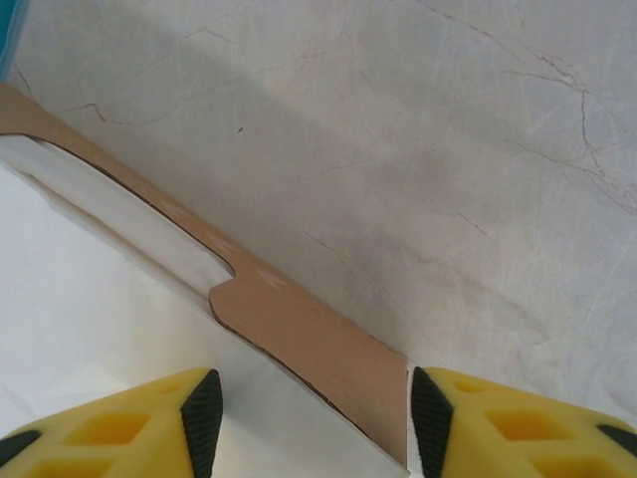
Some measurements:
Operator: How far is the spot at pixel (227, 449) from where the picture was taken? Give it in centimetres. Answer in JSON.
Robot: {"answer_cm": 9.0}
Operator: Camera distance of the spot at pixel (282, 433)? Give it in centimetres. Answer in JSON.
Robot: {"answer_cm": 8.5}
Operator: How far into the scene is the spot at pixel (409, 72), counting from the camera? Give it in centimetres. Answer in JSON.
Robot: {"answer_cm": 12.7}
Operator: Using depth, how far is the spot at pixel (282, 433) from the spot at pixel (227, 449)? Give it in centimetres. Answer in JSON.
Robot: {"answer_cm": 1.5}
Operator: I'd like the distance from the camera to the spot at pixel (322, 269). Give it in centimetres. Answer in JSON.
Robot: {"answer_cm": 14.2}
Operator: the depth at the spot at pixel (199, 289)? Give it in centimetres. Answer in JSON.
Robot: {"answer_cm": 9.3}
